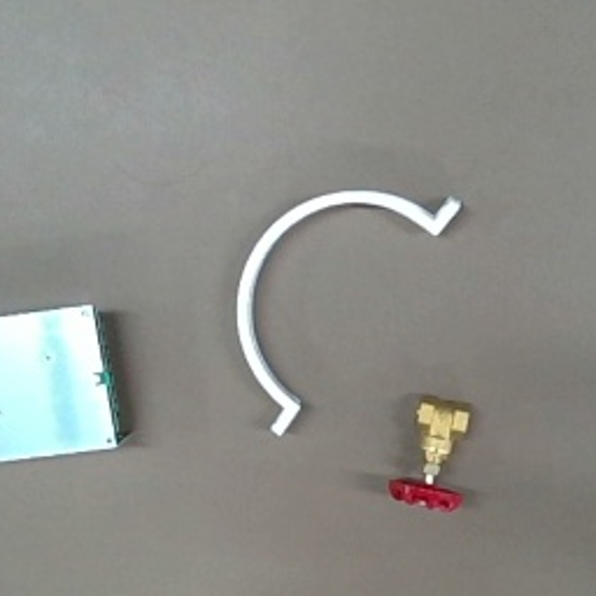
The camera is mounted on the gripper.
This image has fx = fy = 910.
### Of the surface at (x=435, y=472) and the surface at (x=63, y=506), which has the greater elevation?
surface at (x=435, y=472)

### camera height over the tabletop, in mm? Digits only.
624

